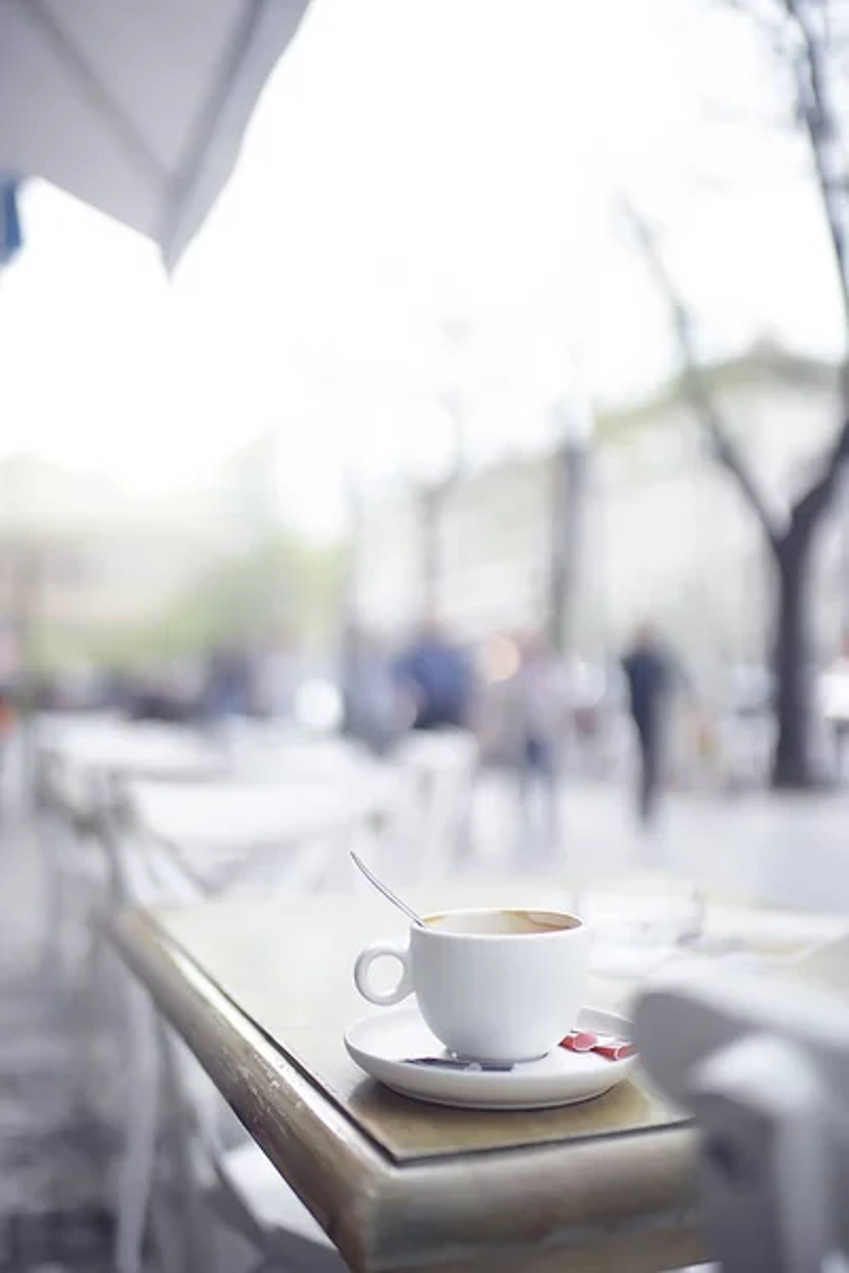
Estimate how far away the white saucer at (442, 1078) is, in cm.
80.3
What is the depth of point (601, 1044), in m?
0.87
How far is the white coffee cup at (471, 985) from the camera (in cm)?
80.8
